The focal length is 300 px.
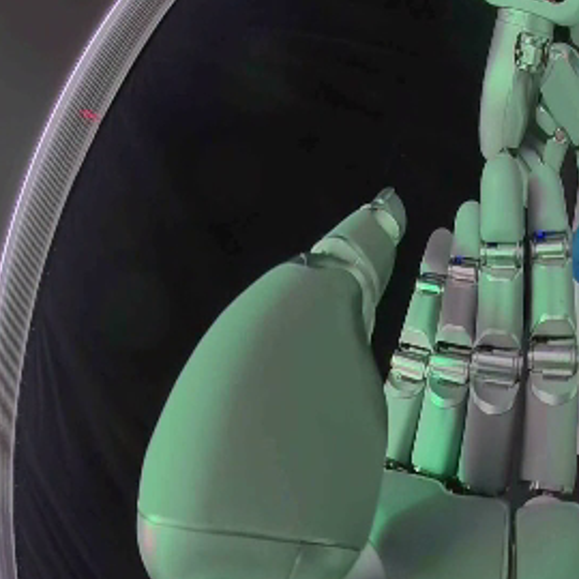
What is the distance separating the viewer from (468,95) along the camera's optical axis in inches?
21.58

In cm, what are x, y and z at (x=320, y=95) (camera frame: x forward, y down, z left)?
(68.2, -39.3, -6.4)

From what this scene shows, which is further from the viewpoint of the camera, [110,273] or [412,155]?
[110,273]

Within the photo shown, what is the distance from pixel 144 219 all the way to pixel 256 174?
36.8 cm

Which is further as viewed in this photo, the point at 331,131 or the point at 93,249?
the point at 93,249

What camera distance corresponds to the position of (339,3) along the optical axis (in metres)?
0.722

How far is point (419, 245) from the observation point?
546 millimetres

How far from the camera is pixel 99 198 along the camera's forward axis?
3.038 ft

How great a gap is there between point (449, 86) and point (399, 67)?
0.130 meters

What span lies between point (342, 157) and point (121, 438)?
83.8 centimetres

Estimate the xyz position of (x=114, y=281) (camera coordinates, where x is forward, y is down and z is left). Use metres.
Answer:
(0.825, -0.020, 0.533)

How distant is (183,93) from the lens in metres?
0.868

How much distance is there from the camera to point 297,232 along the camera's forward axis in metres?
0.644

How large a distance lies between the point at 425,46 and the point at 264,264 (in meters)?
0.608

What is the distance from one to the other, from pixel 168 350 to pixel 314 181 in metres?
0.486

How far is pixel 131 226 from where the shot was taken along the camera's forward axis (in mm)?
836

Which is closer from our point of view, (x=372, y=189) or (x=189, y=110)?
(x=372, y=189)

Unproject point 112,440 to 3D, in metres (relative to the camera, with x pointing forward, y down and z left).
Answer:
(0.750, 0.339, 0.532)

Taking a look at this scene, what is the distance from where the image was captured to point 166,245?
0.772 meters

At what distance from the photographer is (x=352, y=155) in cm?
62.6

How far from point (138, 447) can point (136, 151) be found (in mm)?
724
